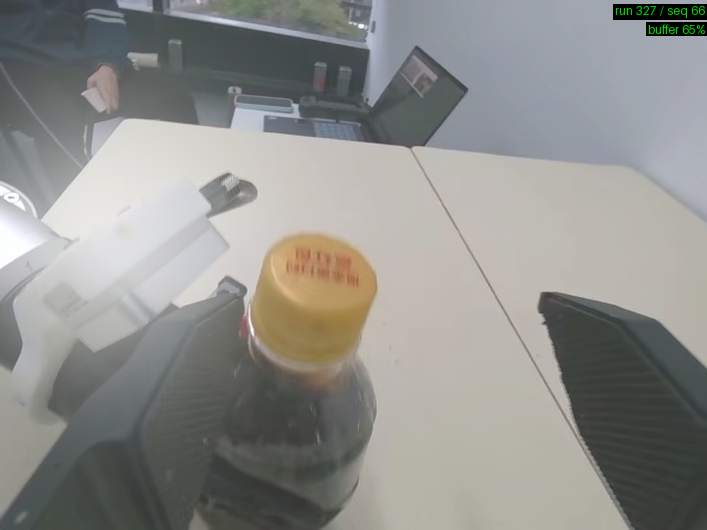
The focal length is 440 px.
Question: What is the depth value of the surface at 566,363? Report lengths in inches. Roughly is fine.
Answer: The surface at 566,363 sits about 4 inches away.

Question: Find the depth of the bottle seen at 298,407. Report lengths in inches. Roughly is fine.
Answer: 5 inches, roughly.

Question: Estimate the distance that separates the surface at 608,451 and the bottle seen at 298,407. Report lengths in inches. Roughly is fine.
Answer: Estimated: 3 inches.

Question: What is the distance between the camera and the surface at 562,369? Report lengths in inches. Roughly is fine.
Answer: The depth is 4 inches.

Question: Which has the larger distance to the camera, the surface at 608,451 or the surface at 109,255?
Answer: The surface at 109,255 sits farther back.

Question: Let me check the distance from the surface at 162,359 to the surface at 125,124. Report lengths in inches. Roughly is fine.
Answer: They're about 24 inches apart.

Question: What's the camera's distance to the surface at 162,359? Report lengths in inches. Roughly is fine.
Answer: 3 inches.

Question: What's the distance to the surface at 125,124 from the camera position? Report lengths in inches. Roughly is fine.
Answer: Roughly 22 inches.

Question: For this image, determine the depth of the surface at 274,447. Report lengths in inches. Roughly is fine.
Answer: It's roughly 5 inches from the lens.

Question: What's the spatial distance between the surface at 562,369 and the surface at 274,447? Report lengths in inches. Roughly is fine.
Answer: About 3 inches.

